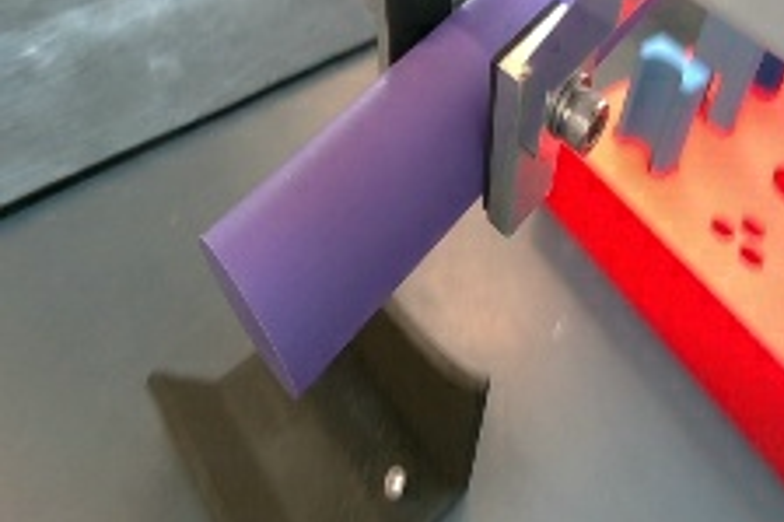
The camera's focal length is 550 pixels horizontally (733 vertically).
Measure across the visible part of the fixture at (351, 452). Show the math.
Real size ≈ 12.3 cm
Opposite edges: (210, 521), (487, 386)
Size in pixels = sqrt((487 - 210)^2 + (521 - 386)^2) = 308 px
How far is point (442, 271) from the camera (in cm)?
35.9
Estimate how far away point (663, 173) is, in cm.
34.9
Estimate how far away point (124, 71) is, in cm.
38.4
